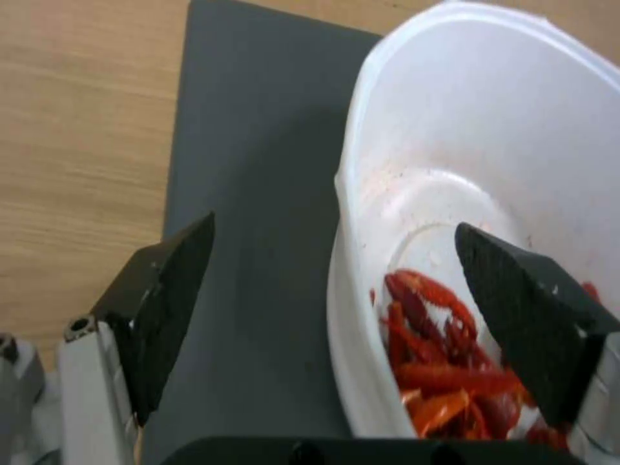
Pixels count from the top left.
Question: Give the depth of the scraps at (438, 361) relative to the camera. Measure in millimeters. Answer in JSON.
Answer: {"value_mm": 164}

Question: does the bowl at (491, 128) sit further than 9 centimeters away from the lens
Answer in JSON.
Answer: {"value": true}

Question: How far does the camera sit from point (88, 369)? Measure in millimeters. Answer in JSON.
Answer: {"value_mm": 64}

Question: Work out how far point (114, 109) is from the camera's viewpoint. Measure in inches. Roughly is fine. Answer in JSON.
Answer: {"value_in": 8}

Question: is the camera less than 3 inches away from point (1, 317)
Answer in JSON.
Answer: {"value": false}

